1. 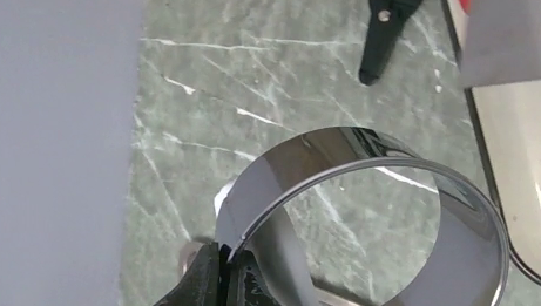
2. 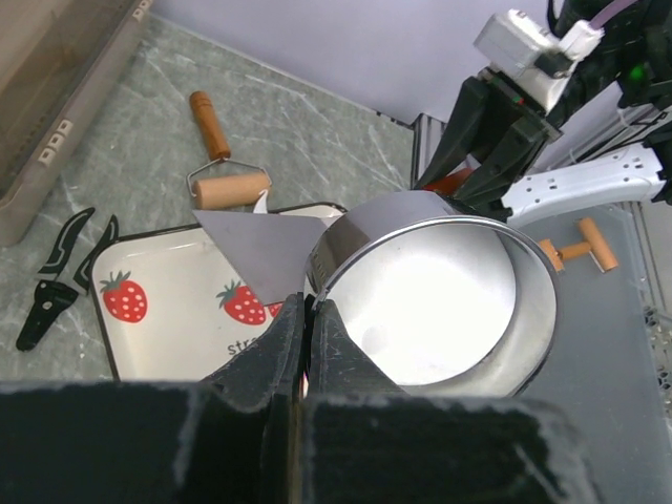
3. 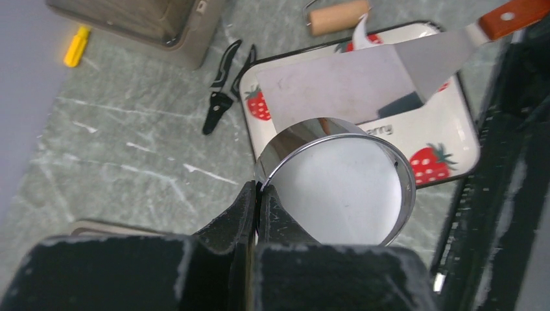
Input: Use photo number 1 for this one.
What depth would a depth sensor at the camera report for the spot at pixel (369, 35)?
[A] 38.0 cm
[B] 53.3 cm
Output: A
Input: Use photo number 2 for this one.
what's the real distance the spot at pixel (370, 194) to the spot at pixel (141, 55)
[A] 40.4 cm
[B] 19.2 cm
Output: A
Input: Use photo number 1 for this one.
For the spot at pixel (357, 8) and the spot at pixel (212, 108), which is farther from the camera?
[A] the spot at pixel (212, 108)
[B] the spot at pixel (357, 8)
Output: A
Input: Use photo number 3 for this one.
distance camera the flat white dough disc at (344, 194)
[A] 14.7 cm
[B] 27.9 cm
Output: A
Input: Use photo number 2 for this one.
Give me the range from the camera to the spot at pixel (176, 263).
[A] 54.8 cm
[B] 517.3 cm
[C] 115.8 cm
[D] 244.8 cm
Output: A
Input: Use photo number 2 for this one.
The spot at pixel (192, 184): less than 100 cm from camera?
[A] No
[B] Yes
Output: B
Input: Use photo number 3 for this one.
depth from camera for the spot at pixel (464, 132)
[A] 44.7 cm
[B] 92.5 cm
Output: A
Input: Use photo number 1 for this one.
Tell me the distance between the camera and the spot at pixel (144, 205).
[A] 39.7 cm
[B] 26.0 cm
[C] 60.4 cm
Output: C
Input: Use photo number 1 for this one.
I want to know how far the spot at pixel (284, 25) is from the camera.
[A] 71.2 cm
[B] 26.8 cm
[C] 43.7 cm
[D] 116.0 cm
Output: C
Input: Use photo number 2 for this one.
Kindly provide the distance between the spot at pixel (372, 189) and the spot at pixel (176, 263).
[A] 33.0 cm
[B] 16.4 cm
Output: A
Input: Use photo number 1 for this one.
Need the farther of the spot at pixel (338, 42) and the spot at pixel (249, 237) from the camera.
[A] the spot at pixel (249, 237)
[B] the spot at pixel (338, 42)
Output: B
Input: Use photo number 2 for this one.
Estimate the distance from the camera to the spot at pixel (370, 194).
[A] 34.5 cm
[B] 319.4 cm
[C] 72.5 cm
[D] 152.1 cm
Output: C
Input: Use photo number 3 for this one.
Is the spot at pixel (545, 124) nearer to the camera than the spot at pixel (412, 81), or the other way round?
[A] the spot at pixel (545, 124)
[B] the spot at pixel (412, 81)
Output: B
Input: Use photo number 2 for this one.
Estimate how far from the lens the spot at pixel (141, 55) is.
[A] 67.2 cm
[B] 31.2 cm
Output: A
